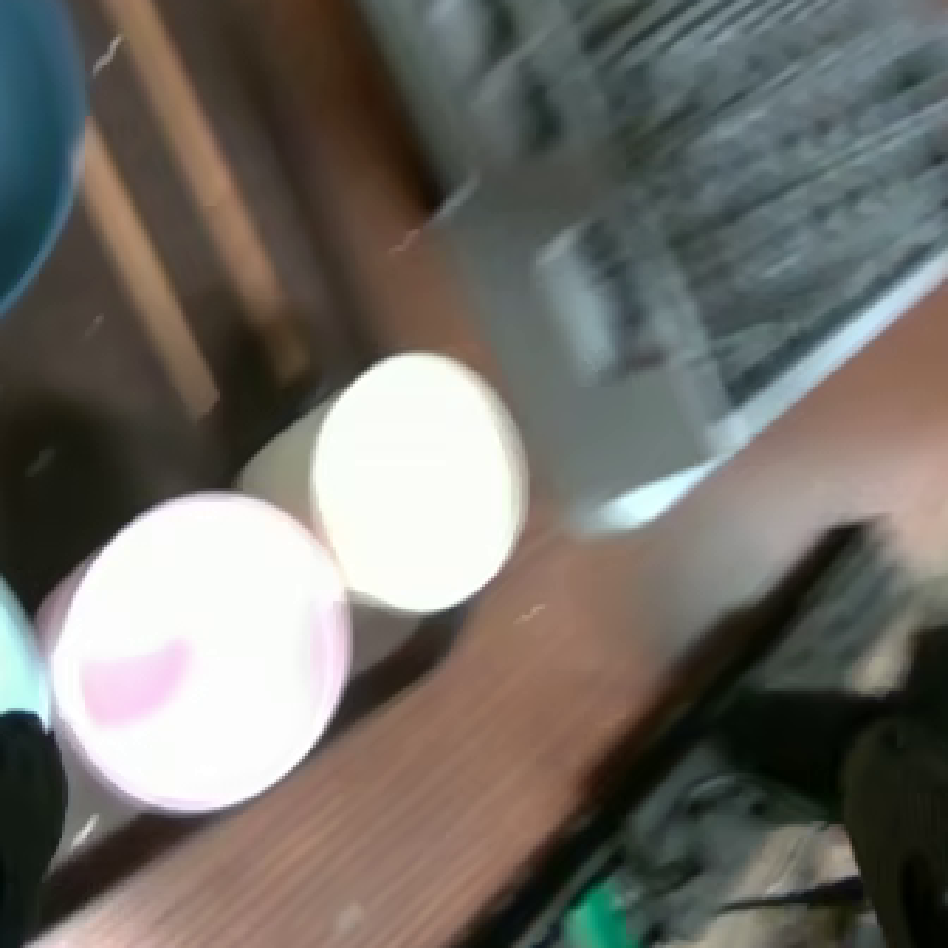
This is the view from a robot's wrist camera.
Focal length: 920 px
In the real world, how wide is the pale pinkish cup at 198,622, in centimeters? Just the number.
8.3

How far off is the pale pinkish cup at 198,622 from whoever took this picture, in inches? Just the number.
9.6

